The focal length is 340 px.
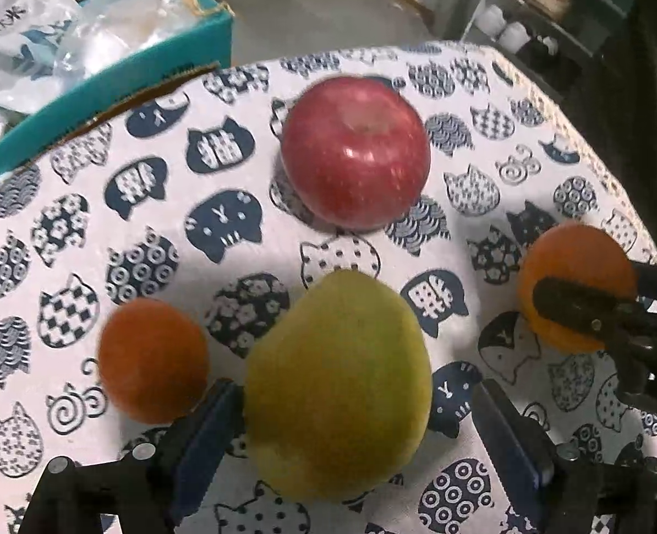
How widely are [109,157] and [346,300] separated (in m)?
0.161

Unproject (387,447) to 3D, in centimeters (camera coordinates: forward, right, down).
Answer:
(8.6, 1.6, 5.2)

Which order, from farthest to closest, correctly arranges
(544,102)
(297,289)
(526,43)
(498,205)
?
(526,43)
(544,102)
(498,205)
(297,289)

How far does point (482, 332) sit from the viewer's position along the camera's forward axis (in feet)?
0.538

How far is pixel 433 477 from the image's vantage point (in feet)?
0.424

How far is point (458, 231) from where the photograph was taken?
18.7 centimetres

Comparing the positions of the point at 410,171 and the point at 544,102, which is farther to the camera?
the point at 544,102

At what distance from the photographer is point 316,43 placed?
887mm

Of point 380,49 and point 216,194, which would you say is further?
point 380,49

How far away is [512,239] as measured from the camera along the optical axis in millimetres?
191

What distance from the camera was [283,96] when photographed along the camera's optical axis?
18.5 centimetres

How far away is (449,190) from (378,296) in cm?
12.9

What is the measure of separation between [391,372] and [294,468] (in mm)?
41

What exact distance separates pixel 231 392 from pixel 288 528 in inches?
2.92

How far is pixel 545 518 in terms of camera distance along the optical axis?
4.6 centimetres

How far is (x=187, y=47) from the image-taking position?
0.270m

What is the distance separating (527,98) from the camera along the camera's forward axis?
0.233m

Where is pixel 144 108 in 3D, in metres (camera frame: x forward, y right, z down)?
(0.163, -0.109, -0.095)

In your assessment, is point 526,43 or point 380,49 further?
point 526,43

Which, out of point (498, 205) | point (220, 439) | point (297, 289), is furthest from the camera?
point (498, 205)

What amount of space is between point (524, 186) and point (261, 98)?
0.185m

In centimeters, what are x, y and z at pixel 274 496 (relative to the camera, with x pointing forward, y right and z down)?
(11.9, -2.5, 9.7)

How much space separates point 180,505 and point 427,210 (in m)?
0.183
